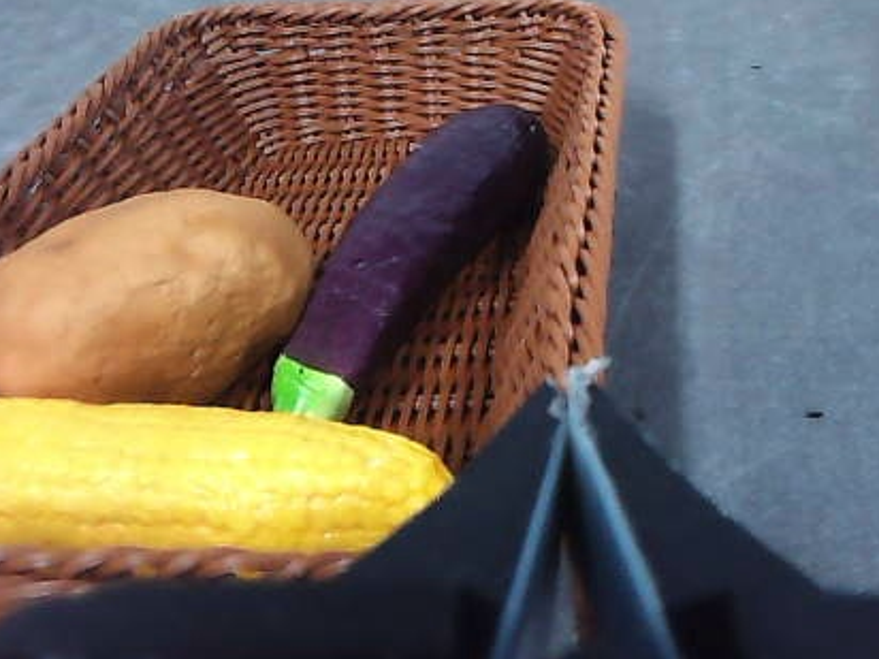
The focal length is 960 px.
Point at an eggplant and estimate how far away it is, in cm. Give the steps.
Location: (474, 175)
Edges: (354, 216), (438, 292)
Span in the image = sqrt((438 - 354)**2 + (292 - 216)**2) = 113 px
True span ~ 3.8 cm
Depth = focal length * true span / span in the image = 960 * 3.8 / 113 = 32.3 cm
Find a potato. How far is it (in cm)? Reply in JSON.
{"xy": [148, 295], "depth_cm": 25.1}
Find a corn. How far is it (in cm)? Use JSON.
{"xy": [11, 470], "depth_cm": 21.5}
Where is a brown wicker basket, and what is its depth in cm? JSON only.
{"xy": [291, 103], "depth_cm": 41.4}
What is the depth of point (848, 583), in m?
0.242
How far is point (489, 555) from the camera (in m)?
0.084
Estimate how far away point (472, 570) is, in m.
0.081
